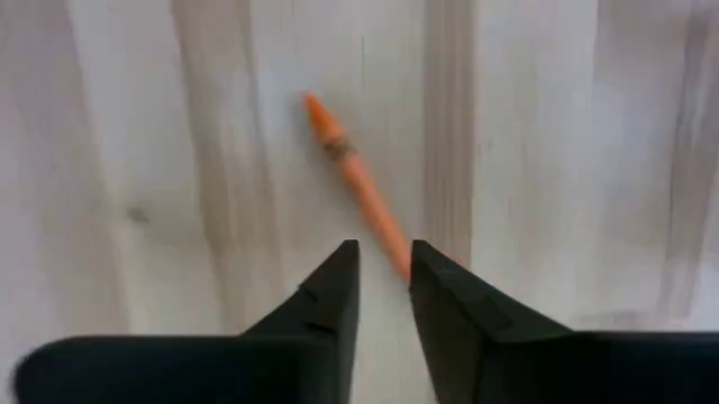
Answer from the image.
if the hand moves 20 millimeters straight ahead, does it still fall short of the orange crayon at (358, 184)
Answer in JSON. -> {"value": true}
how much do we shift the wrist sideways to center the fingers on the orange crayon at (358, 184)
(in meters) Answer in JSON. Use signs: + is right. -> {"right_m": -0.010}
